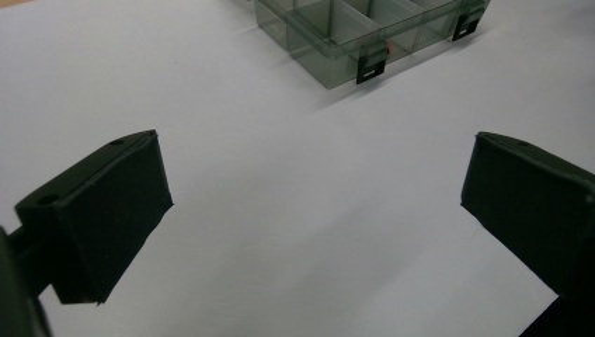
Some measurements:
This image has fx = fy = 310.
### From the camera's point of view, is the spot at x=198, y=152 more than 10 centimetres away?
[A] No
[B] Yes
B

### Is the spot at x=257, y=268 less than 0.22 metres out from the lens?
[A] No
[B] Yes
B

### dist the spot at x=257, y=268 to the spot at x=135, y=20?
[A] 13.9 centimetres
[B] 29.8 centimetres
B

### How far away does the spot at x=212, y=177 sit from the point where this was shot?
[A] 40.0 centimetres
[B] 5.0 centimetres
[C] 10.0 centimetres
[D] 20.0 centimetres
D

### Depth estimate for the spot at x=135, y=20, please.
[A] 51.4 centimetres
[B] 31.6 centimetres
B

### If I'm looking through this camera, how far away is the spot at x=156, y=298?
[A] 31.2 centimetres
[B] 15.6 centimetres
B

